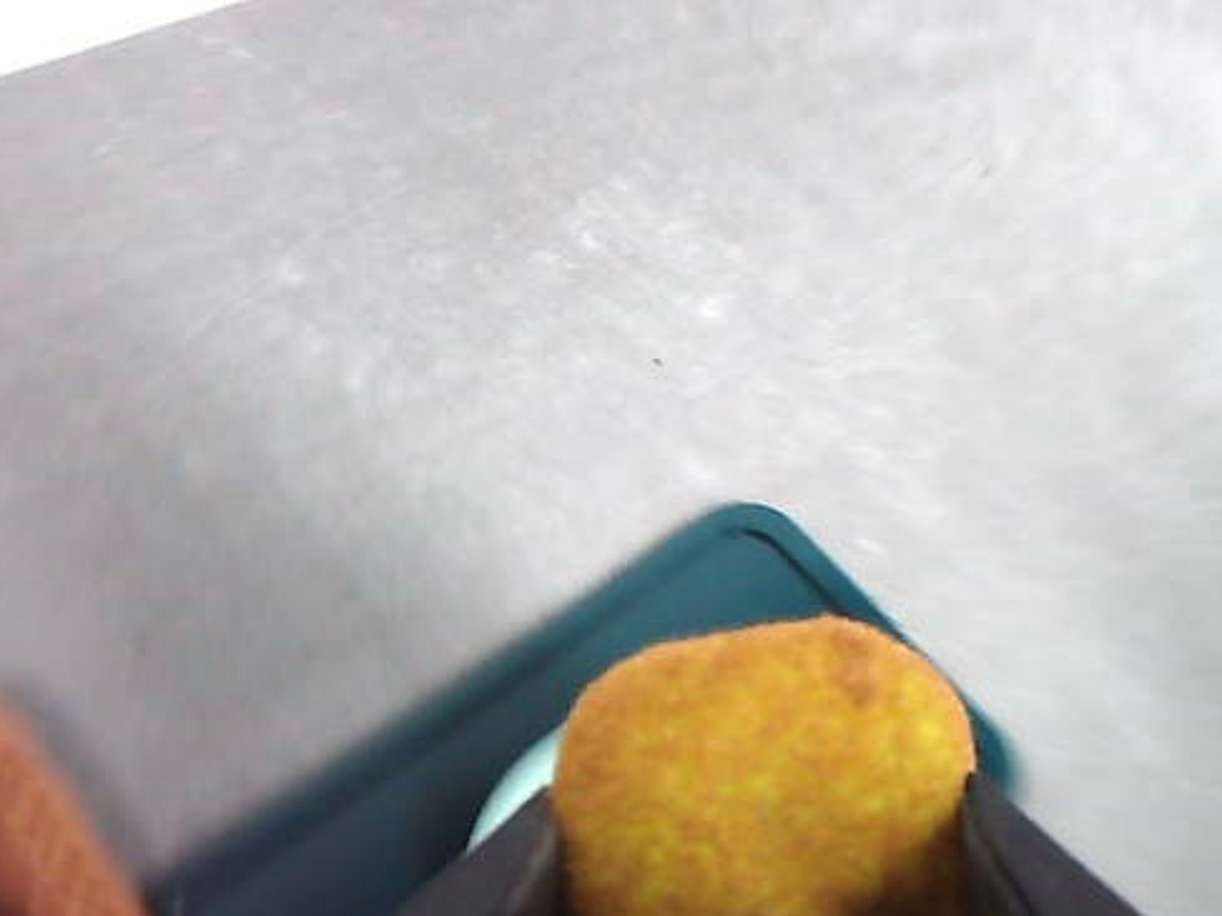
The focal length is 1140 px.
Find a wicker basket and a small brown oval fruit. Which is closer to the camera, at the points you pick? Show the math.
Wicker basket: pixel (41, 892), depth ≈ 29.3 cm
Small brown oval fruit: pixel (756, 789), depth ≈ 9.8 cm
Compare the depths: 9.8 < 29.3
Closer to the camera: small brown oval fruit
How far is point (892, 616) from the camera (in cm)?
45.6
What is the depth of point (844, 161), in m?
0.587
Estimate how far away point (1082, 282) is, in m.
0.577
